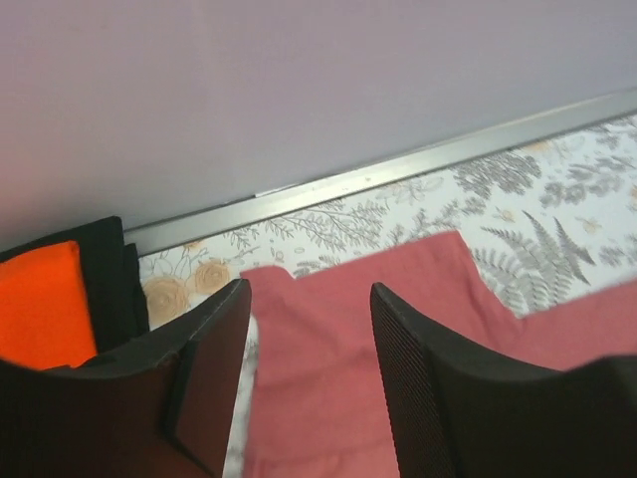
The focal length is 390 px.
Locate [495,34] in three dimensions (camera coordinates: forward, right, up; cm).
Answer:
(24.5, 11.7, 13.2)

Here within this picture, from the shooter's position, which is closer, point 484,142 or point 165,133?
point 165,133

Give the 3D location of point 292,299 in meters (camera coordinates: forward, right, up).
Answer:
(0.305, -0.014, -0.044)

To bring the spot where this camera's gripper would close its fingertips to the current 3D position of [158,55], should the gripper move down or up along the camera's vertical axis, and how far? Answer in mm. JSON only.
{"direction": "up", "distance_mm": 107}

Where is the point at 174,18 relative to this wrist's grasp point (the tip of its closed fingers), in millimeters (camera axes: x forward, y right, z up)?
(20, -58, 116)

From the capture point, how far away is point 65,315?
0.256m

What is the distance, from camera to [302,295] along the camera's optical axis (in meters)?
0.307

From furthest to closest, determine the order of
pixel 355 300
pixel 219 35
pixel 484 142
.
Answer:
pixel 484 142, pixel 355 300, pixel 219 35

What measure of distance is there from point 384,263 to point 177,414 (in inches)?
10.23

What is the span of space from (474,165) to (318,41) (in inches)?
8.19

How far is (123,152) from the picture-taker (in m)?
0.241

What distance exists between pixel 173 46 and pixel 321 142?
0.475ft

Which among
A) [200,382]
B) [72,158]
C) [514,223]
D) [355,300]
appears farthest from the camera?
[514,223]

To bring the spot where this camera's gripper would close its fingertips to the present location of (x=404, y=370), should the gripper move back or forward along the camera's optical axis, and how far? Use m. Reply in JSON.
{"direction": "back", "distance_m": 0.055}

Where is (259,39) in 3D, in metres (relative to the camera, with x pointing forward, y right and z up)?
(0.194, -0.026, 0.102)

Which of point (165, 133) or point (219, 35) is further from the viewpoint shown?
point (165, 133)

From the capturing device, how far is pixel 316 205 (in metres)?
0.338

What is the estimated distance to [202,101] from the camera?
221mm

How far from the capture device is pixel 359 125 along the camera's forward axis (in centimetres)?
30.0

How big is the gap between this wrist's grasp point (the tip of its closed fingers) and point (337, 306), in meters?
0.161

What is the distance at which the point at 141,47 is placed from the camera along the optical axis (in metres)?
0.177

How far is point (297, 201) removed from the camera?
0.350 m

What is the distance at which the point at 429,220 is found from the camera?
1.093 ft

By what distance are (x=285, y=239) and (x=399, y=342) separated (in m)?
0.229

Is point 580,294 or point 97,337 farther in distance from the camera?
point 580,294

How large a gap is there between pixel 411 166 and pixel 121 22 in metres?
0.259

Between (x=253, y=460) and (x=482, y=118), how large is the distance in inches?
13.25
